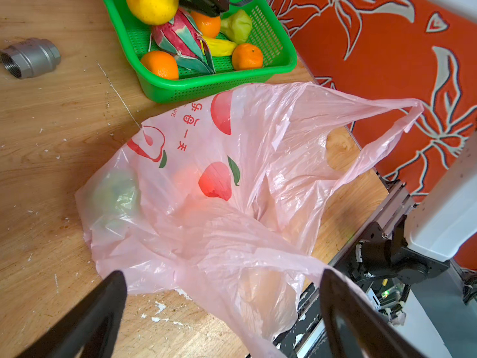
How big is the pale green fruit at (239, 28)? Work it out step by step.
Physical span ≈ 6.6 cm
Edges: (228, 17), (248, 37)
Span in the image = √((248 − 228)² + (37 − 17)²) = 28 px
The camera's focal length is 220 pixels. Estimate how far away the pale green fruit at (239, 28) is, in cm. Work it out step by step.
Depth = focal length × physical span ÷ span in the image = 220 × 6.6 ÷ 28 = 51.9 cm
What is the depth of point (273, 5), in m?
0.795
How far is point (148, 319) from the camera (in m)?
0.284
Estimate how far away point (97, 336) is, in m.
0.080
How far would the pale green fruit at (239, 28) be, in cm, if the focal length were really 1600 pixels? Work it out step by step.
Depth = focal length × physical span ÷ span in the image = 1600 × 6.6 ÷ 28 = 377.1 cm
